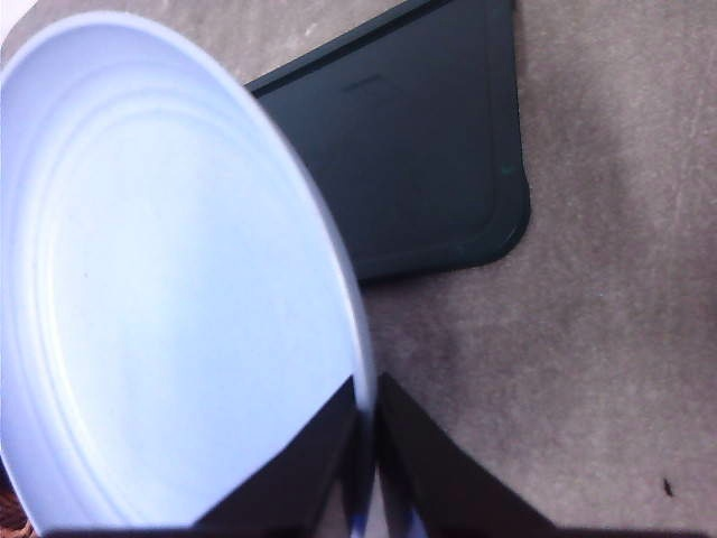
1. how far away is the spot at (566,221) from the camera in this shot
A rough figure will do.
I'd say 21 centimeters.
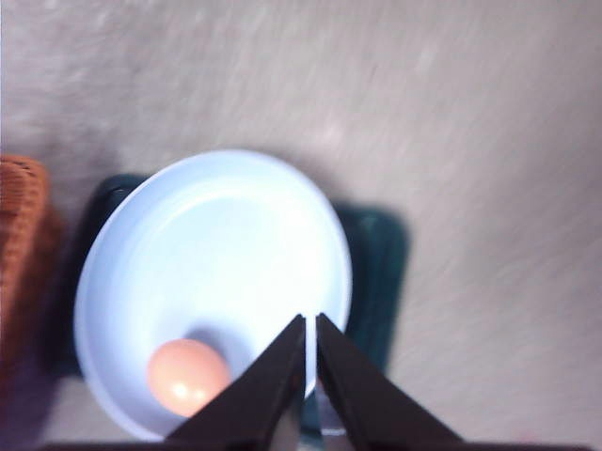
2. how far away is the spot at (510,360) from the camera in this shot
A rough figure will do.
I'd say 27 centimeters.
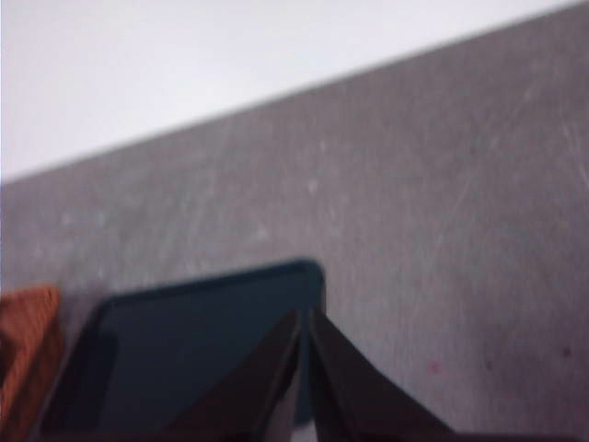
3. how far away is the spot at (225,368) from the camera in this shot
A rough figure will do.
I'd say 36 centimeters.
